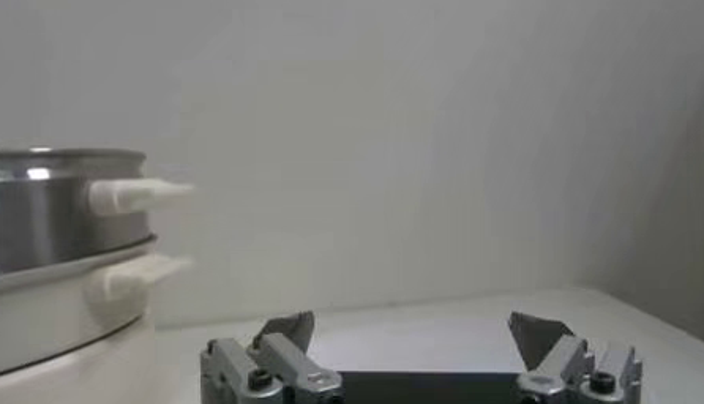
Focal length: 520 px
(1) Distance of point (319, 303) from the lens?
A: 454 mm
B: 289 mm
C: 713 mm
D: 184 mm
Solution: C
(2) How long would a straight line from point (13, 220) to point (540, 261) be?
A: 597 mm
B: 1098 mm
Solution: A
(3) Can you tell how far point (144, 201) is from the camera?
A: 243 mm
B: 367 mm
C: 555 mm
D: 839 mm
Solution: B
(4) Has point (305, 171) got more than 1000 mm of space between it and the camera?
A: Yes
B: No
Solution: B
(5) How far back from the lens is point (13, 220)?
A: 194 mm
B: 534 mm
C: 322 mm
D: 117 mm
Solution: C
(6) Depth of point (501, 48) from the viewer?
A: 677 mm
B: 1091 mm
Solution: A
